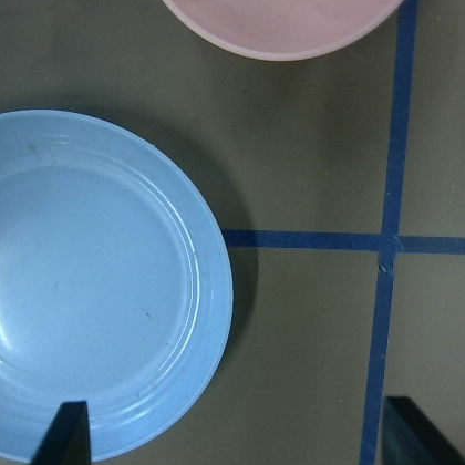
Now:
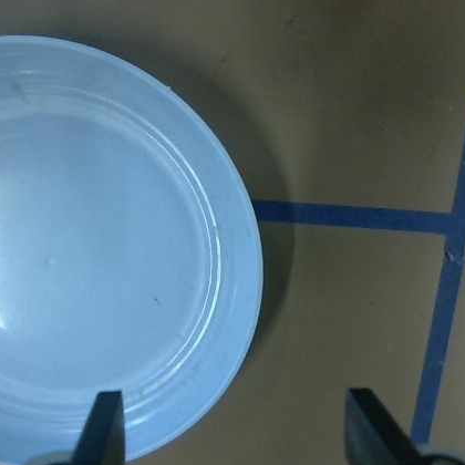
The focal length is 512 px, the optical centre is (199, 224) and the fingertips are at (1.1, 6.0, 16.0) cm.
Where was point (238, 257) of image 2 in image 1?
[213, 276]
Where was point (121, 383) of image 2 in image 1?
[120, 387]
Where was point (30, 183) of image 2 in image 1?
[43, 222]
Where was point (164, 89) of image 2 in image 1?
[149, 146]
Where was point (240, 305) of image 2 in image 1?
[216, 315]
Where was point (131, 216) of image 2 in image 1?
[125, 246]
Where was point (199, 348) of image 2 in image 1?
[185, 353]
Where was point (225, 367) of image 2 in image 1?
[205, 367]
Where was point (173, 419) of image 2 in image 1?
[164, 413]
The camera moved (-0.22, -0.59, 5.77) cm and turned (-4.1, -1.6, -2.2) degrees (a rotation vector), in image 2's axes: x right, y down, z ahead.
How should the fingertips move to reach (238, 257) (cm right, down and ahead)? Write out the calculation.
Match in image 1: (213, 276)
Lens distortion: small
Corrected for the turn = (213, 276) rotated by (4.1, 1.6, 2.2) degrees = (226, 240)
Shift in y = 240 - 257 = -17 px
Pixels from centre = 240 - 224 = 16 px
Depth = (focal length * move down - pixels from centre * move ahead) / shift = (512 * (-0.59) - 16 * 5.77) / (-17) = (-302.08 - 92.32) / (-17) = -394.4 / (-17) = 23.2 cm
Right of the camera = (x - centre x) * depth / focal length = (238 - 199) * 23.2 / 512 = 1.8 cm
Down from the camera = (y - centre y) * depth / focal length = (257 - 224) * 23.2 / 512 = 1.5 cm
Offset = (right, down, depth) - fingertips = (1.8, 1.5, 23.2) - (1.1, 6.0, 16.0) = (0.7, -4.5, 7.2) cm
Is that point where the fingertips would close? no
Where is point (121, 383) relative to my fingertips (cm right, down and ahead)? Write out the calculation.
Match in image 1: (120, 387)
Lens distortion: small
Corrected for the turn = (120, 387) rotated by (4.1, 1.6, 2.2) degrees = (131, 344)
Shift in y = 344 - 383 = -39 px
Pixels from centre = 344 - 224 = 120 px
Depth = (focal length * move down - pixels from centre * move ahead) / shift = (512 * (-0.59) - 120 * 5.77) / (-39) = (-302.08 - 692.4) / (-39) = -994.48 / (-39) = 25.5 cm
Right of the camera = (x - centre x) * depth / focal length = (121 - 199) * 25.5 / 512 = -3.9 cm
Down from the camera = (y - centre y) * depth / focal length = (383 - 224) * 25.5 / 512 = 7.9 cm
Offset = (right, down, depth) - fingertips = (-3.9, 7.9, 25.5) - (1.1, 6.0, 16.0) = (-5.0, 1.9, 9.5) cm
Is that point where the fingertips would close? no
